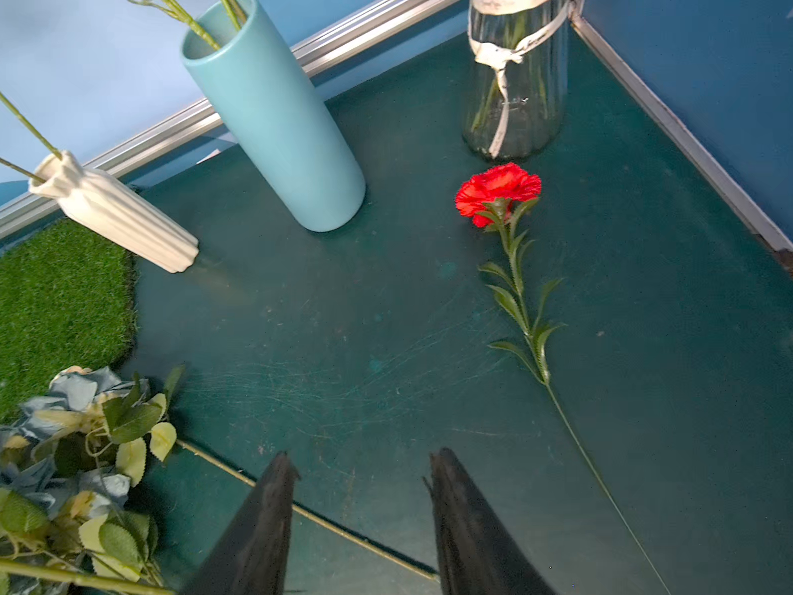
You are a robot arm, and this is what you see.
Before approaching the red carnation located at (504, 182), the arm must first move 13.3 cm to the right and 2.7 cm up.
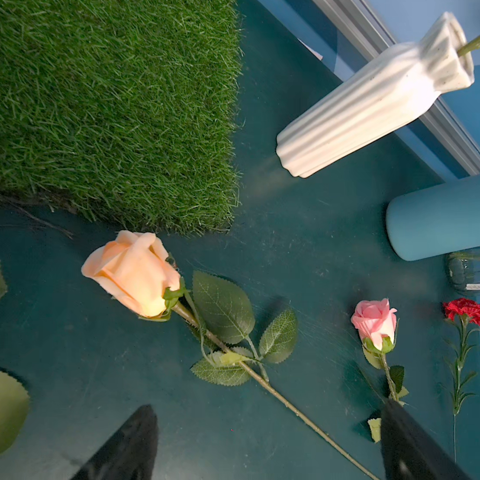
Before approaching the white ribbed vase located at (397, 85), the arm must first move 9.5 cm to the right and 8.7 cm up.
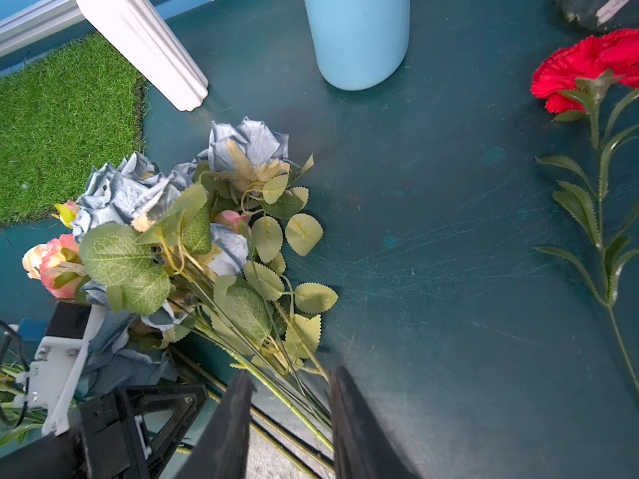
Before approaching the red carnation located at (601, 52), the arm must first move 22.8 cm to the right and 10.8 cm up.
